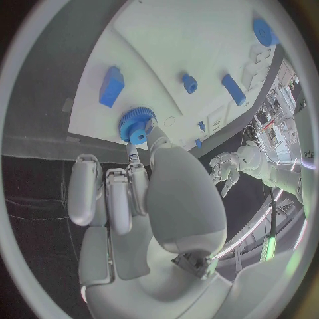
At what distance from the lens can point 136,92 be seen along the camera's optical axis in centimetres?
9.0

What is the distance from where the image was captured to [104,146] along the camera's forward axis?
0.501 feet

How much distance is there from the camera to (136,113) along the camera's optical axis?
0.105 meters

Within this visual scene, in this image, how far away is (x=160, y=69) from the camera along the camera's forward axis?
0.212ft

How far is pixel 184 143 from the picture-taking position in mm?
290

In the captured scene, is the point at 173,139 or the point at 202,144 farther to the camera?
the point at 202,144

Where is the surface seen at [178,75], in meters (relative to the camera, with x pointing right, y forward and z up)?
(0.022, 0.074, 0.068)

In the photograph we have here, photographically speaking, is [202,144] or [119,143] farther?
[202,144]

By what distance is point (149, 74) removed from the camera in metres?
0.077

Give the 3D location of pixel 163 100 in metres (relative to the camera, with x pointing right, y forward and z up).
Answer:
(0.009, 0.115, 0.066)

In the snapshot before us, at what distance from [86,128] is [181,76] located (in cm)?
12.9

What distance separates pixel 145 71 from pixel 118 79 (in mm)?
36

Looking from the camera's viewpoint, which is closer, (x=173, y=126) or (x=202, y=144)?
(x=173, y=126)

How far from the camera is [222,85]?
0.094m

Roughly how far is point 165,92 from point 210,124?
0.578 ft

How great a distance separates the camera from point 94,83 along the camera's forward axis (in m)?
0.061

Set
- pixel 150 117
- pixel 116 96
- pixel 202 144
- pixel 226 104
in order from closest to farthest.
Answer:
pixel 116 96 → pixel 150 117 → pixel 226 104 → pixel 202 144

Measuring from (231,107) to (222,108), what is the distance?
34 mm

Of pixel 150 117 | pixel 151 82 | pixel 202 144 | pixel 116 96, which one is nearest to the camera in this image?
pixel 116 96

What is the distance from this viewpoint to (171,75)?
72 mm

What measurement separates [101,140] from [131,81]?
0.327ft

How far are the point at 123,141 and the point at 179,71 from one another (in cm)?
12.7

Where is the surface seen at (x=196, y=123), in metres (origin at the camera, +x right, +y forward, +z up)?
(0.099, 0.201, 0.071)
